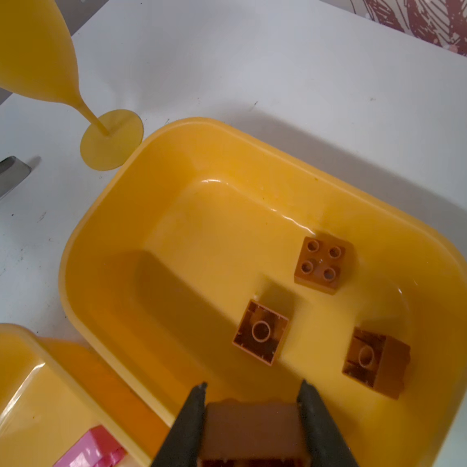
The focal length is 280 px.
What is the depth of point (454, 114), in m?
0.246
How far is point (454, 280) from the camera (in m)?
0.150
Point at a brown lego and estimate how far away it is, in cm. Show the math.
Position in the image: (253, 454)
Edges: (200, 445), (306, 445)
Apparent size = 306 - 200 = 106 px
Real size: about 2.7 cm
Depth = focal length * real size / apparent size = 280 * 2.7 / 106 = 7.1 cm
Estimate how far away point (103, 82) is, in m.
0.338
